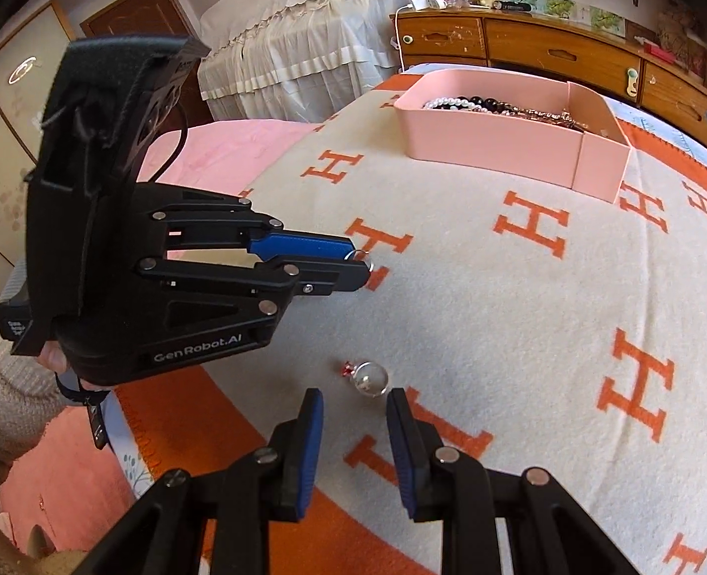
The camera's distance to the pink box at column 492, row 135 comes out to 17.6 cm.
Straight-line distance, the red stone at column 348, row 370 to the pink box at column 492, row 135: 18.0 cm.
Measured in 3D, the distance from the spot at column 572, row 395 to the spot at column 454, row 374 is 5.8 cm.
